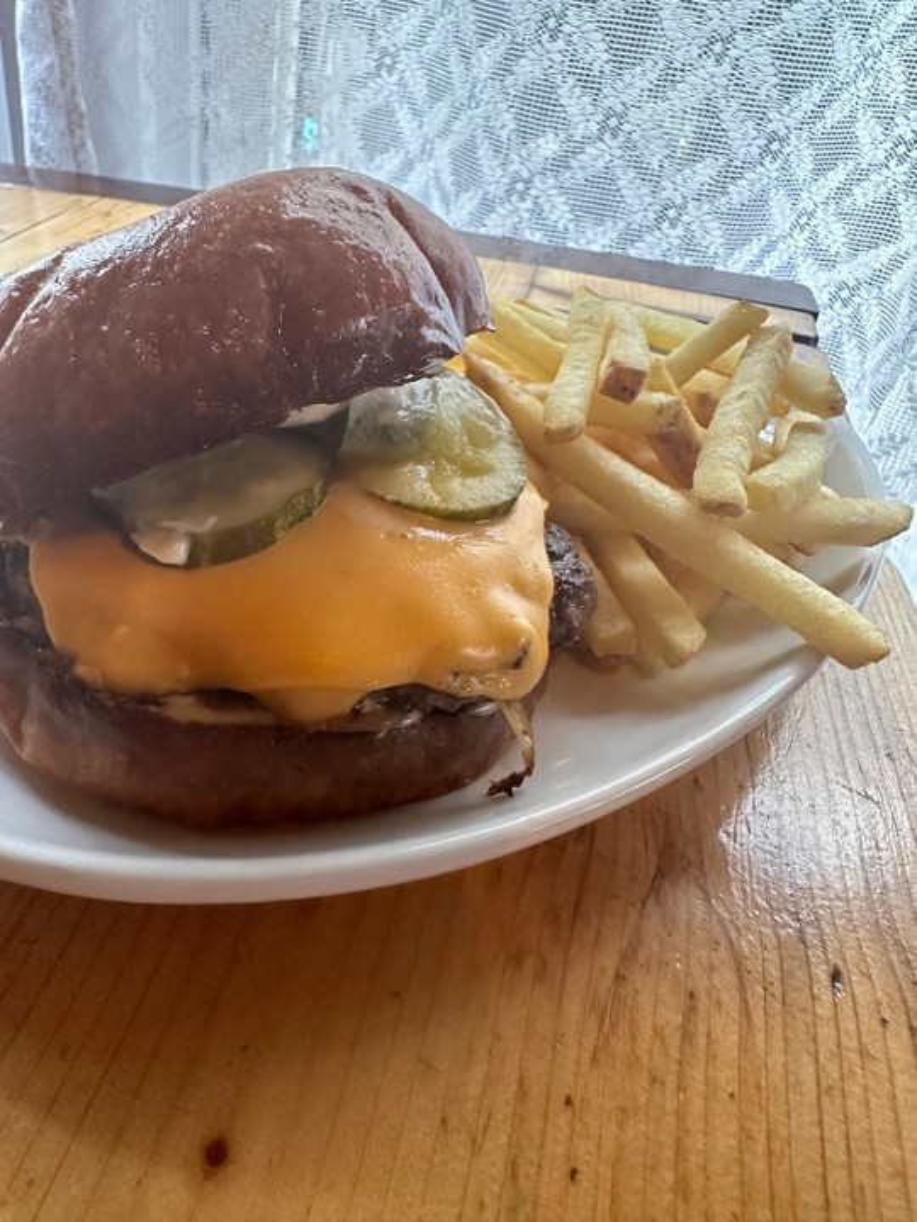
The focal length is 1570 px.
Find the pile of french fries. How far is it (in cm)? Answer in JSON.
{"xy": [683, 470], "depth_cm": 33.4}
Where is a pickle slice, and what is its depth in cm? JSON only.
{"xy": [221, 499], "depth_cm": 26.8}
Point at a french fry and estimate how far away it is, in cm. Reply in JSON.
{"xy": [690, 530], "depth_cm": 31.2}
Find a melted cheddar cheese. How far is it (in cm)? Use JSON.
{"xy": [311, 608], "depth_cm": 26.3}
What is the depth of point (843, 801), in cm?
31.3
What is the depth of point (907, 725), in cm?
33.8
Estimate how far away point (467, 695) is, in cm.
27.2
